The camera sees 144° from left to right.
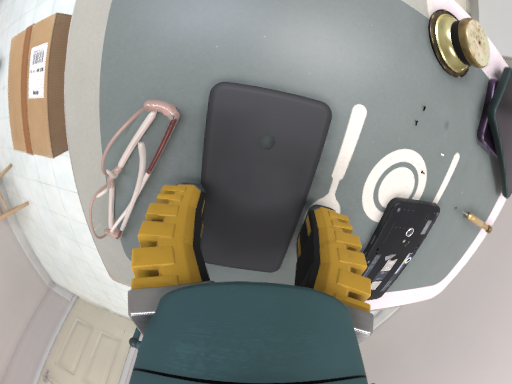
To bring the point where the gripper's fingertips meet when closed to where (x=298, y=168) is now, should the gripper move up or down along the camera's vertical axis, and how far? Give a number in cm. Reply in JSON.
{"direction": "up", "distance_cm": 3.4}

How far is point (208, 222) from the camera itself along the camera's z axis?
0.149m

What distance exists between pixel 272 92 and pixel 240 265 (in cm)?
14.1

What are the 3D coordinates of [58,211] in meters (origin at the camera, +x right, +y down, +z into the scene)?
(-1.178, 0.116, 0.801)

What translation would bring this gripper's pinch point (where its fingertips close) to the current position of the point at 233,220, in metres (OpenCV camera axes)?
(-0.015, 0.001, 0.031)

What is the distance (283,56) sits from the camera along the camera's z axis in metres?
0.098

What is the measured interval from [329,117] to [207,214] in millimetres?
106

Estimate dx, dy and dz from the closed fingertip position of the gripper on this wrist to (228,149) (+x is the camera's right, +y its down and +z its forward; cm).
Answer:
(-1.6, -4.5, 0.5)

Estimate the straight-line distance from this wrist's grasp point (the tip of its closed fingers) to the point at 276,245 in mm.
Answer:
52

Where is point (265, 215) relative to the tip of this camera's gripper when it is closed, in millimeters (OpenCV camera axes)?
(8, -3, 28)

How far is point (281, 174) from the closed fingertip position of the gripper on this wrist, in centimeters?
3.7

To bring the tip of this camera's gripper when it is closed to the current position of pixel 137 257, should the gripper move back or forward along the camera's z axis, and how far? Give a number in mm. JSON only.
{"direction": "back", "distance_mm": 58}

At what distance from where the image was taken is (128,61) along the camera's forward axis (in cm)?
9.5

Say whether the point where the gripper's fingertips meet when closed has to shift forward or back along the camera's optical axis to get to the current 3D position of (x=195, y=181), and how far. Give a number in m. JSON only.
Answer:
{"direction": "forward", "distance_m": 0.022}

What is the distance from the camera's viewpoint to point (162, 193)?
0.097 metres

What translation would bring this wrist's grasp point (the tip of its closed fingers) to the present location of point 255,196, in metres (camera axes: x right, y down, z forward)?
(0.001, -0.016, 0.021)

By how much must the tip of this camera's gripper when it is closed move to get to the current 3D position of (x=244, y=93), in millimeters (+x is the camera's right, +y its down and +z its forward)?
(-5, -75, -12)

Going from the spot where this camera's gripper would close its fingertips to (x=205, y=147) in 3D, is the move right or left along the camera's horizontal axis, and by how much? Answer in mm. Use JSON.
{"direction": "left", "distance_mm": 30}

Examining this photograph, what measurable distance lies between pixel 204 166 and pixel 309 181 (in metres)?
0.069

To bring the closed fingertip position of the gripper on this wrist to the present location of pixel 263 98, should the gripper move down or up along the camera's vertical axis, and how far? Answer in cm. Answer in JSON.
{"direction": "up", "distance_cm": 7.2}
